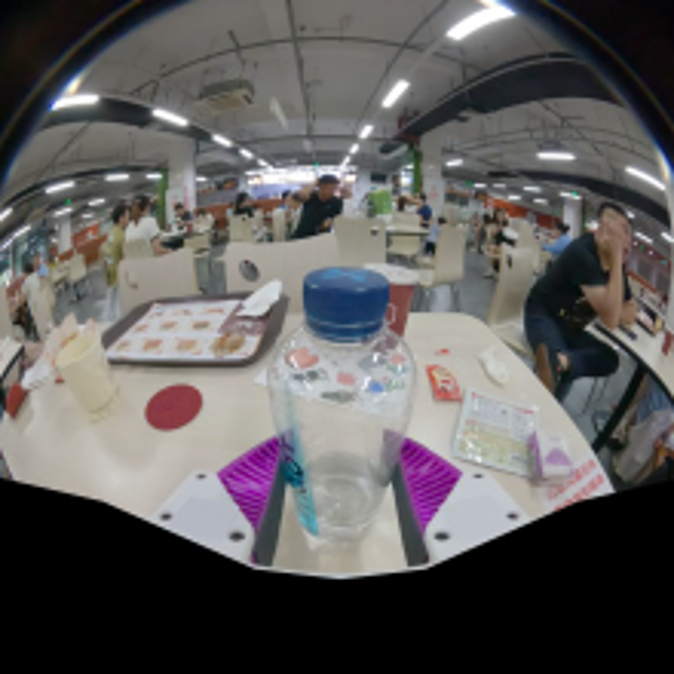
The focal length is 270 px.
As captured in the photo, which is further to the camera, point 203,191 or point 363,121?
point 203,191

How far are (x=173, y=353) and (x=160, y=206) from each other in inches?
274.94

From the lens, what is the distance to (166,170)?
4.699 metres

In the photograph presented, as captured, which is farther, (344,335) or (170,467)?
(170,467)

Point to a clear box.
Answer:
(497, 433)

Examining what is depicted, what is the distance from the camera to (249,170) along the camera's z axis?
6094 mm

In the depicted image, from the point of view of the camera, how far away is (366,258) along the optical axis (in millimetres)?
1668

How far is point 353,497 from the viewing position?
10.8 cm

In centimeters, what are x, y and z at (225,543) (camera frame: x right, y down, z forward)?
(-3.3, 6.0, 5.4)

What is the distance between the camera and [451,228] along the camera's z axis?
160.3cm

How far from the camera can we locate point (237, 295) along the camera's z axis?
0.620 meters

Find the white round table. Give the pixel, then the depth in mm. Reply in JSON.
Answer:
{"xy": [212, 454], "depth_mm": 246}

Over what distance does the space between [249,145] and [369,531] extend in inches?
307.70

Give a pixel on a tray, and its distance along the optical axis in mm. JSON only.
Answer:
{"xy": [188, 329], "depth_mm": 478}

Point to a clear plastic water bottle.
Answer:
(341, 408)

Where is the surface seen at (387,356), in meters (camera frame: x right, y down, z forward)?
(0.017, 0.007, 0.089)

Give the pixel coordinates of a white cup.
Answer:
[84, 366]

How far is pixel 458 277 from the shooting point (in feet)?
5.962

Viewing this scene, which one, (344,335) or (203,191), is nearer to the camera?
(344,335)

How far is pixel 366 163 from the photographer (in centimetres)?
645.8

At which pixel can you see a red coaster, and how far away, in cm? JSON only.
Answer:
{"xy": [176, 405], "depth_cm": 30.4}

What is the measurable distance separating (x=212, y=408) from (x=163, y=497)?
141 millimetres

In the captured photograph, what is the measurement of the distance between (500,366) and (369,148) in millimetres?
8019
